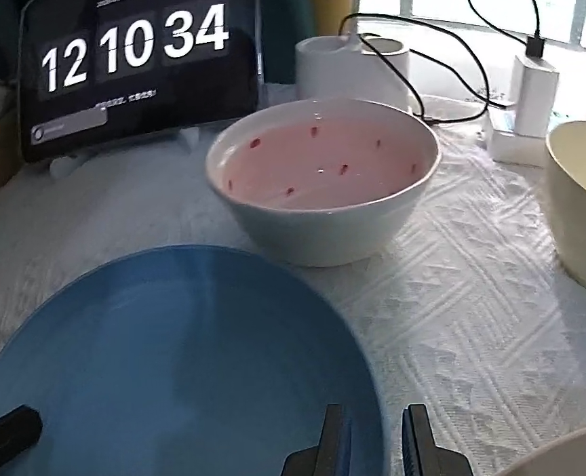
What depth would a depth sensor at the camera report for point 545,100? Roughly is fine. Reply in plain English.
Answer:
I'd say 25 cm.
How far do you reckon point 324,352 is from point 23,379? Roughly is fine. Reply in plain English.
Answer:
My estimate is 16 cm.
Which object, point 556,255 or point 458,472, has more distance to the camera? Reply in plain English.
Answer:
I think point 556,255.
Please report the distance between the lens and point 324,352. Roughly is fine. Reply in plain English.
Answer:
The depth is 16 cm.
